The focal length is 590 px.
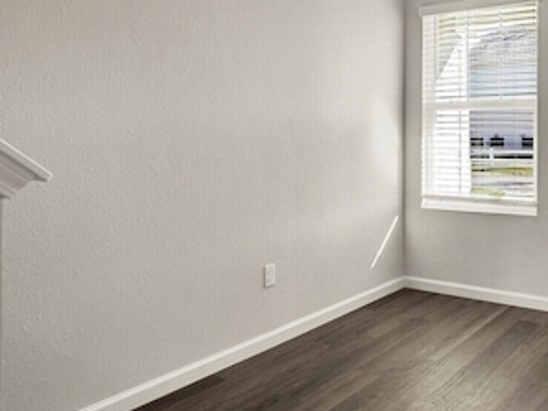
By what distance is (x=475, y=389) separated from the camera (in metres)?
2.73

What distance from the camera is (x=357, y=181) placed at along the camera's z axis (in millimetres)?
3937

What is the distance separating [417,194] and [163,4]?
2372 millimetres

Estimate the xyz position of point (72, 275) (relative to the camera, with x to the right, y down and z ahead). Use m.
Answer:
(-0.76, 0.26, 2.57)

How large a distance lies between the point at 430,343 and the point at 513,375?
56 cm

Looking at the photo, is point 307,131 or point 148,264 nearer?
point 148,264

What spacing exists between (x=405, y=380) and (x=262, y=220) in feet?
3.64

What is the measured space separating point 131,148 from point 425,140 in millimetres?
2329

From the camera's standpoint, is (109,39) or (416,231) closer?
(109,39)

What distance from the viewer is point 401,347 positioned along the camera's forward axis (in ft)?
10.8

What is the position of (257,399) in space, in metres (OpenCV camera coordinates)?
(-0.05, 0.85, 2.83)

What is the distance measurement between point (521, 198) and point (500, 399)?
1.62 metres

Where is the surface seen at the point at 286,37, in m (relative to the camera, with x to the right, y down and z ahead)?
(0.08, -0.96, 3.34)

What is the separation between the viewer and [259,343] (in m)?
3.36

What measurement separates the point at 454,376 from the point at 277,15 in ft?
6.96

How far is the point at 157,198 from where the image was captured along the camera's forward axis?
283 cm

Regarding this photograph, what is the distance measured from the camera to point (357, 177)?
12.9 feet

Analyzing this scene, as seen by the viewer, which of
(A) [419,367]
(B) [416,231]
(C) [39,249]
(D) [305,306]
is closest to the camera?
(C) [39,249]

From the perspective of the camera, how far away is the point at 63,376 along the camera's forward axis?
8.51 ft

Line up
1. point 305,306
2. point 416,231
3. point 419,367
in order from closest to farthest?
point 419,367
point 305,306
point 416,231

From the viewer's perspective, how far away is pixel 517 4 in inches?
144

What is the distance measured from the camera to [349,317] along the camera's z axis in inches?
152

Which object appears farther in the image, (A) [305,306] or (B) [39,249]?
(A) [305,306]
